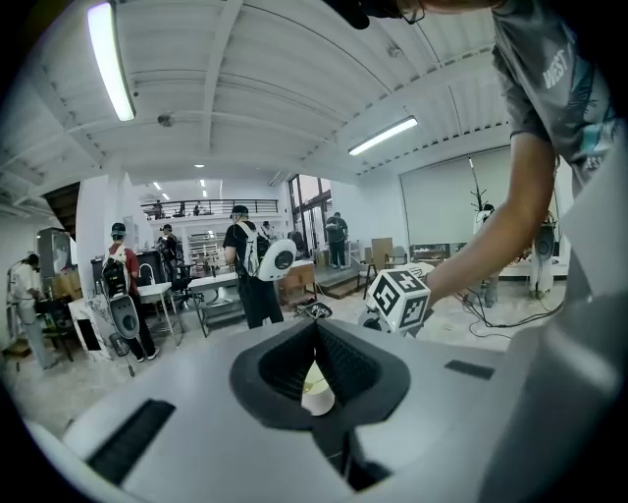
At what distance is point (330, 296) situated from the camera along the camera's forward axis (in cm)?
283.2

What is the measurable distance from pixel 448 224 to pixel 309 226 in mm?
4519

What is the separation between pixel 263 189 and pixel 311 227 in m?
2.791

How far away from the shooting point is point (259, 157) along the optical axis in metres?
2.357

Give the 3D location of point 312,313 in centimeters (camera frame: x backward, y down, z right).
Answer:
(-206.7, 94.5, -1.7)

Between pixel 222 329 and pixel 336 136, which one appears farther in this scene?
pixel 336 136

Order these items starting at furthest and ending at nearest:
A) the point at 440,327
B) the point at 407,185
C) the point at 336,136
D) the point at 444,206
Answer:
the point at 407,185
the point at 444,206
the point at 336,136
the point at 440,327

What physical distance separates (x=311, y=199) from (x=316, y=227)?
1.074 metres

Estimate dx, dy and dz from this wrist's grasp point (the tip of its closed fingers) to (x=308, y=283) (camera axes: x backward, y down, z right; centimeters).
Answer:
(-249.4, 55.5, -9.8)

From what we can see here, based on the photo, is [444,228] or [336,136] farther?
[444,228]

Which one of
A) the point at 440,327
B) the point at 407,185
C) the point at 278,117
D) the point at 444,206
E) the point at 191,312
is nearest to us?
the point at 440,327

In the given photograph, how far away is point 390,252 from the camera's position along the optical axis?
3.606 metres

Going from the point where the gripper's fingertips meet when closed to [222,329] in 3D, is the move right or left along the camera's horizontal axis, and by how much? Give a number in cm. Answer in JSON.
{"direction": "left", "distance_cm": 138.6}

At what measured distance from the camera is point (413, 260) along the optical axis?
3.150 meters

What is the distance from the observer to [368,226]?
13.454ft

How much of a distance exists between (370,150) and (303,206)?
3506 mm

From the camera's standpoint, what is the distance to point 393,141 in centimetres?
233.9

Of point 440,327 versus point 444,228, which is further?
point 444,228

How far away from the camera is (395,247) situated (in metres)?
3.561

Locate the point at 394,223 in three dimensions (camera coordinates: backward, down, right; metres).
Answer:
(-3.510, -0.669, 2.093)

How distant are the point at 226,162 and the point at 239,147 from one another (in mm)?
346

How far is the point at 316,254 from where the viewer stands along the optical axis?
5.173 m

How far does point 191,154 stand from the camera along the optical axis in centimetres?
168.3

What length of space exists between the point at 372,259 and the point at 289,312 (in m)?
2.790

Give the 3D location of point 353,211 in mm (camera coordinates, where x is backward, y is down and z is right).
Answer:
(-4391, -1161, 1231)

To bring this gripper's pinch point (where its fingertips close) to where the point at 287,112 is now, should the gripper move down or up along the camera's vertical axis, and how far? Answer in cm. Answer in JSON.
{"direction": "up", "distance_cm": 187.9}

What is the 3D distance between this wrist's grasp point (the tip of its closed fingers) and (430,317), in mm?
2239
